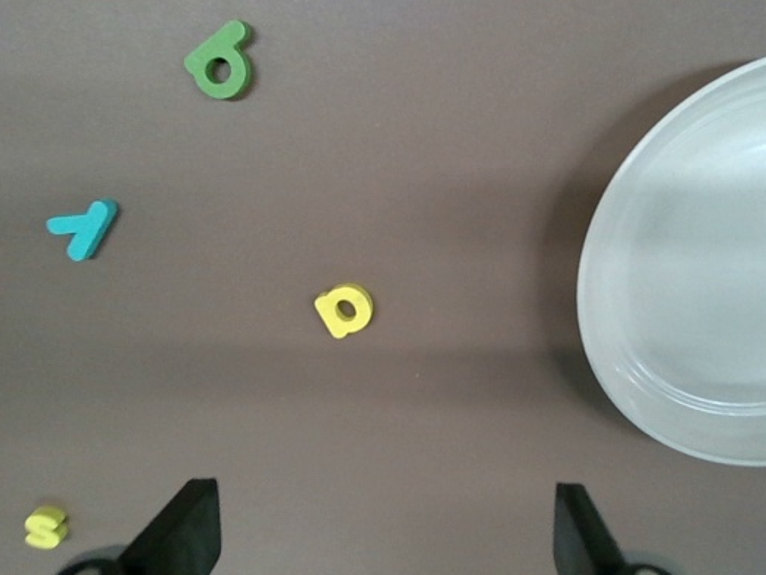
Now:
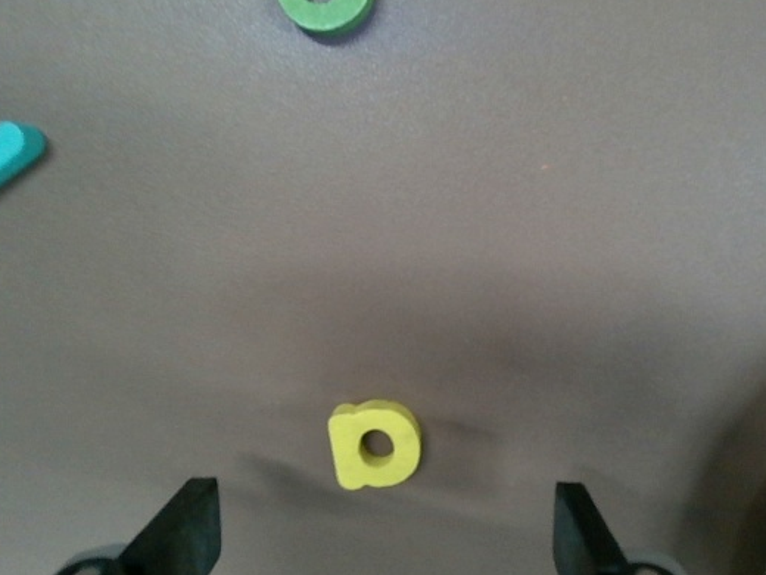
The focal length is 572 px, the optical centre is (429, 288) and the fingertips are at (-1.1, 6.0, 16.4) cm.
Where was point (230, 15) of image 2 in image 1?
[181, 106]
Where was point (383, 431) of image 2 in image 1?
[346, 299]
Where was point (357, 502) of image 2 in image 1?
[346, 344]
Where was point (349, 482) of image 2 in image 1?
[338, 334]
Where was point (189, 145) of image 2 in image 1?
[188, 180]
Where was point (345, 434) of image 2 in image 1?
[325, 307]
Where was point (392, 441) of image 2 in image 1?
[353, 304]
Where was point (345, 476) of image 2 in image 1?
[334, 331]
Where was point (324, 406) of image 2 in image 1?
[310, 297]
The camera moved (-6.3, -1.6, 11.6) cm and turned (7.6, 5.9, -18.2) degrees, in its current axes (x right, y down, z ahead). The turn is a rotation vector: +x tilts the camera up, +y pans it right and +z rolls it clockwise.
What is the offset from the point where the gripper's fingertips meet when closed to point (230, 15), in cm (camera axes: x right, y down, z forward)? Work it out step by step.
In image 1: (181, 106)
Lens distortion: small
With the camera's turn undone = (181, 106) rotated by (-7.6, -5.9, 18.2) degrees = (180, 102)
Disparity in y = 102 - 15 = 87 px
Pixels from centre = 102 - 288 = -186 px
Depth = (focal length * move down - pixels from centre * move ahead) / disparity = (572 * (-1.6) - (-186) * 11.6) / 87 = (-915.2 - (-2157.6)) / 87 = 1242.4 / 87 = 14.3 cm
Right of the camera = (x - centre x) * depth / focal length = (230 - 429) * 14.3 / 572 = -5.0 cm
Down from the camera = (y - centre y) * depth / focal length = (15 - 288) * 14.3 / 572 = -6.8 cm
Offset = (right, down, depth) - fingertips = (-5.0, -6.8, 14.3) - (-1.1, 6.0, 16.4) = (-3.9, -12.8, -2.1) cm
Is that point where the fingertips would close? no
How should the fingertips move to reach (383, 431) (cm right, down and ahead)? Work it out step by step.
In image 1: (346, 299)
Lens distortion: small
With the camera's turn undone = (346, 299) rotated by (-7.6, -5.9, 18.2) degrees = (273, 338)
Disparity in x = 273 - 383 = -110 px
Pixels from centre = 273 - 429 = -156 px
Depth = (focal length * move right - pixels from centre * move ahead) / disparity = (572 * (-6.3) - (-156) * 11.6) / (-110) = (-3603.6 - (-1809.6)) / (-110) = -1794 / (-110) = 16.3 cm
Right of the camera = (x - centre x) * depth / focal length = (383 - 429) * 16.3 / 572 = -1.3 cm
Down from the camera = (y - centre y) * depth / focal length = (431 - 288) * 16.3 / 572 = 4.1 cm
Offset = (right, down, depth) - fingertips = (-1.3, 4.1, 16.3) - (-1.1, 6.0, 16.4) = (-0.2, -1.9, -0.1) cm
Is that point where the fingertips would close? no
